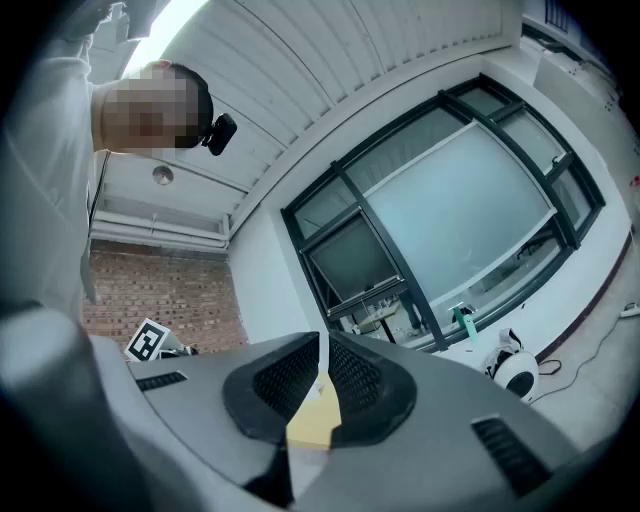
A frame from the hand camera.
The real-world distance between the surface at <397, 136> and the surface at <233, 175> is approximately 208 cm.
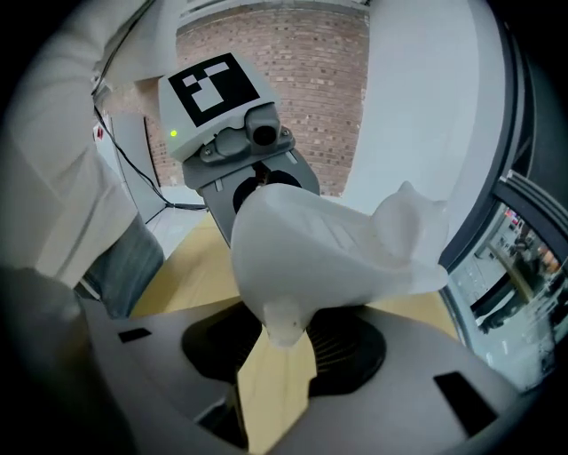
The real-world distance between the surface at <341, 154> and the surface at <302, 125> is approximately 50 cm.
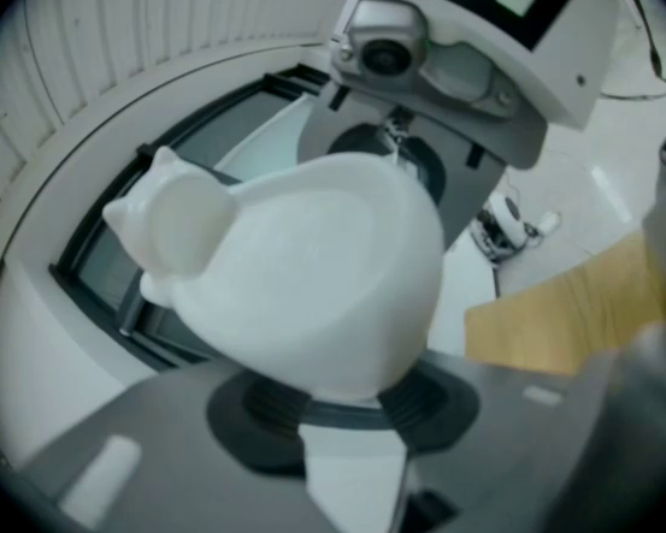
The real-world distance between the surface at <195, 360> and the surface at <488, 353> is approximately 114 cm.
